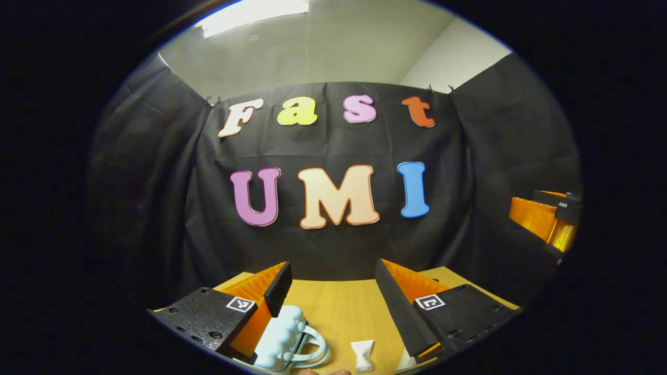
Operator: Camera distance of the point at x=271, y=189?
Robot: 67cm
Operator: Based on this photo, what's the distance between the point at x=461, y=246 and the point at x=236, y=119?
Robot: 151cm
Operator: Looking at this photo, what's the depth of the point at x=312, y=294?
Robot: 52cm
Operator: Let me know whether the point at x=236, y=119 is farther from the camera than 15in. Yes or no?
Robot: Yes
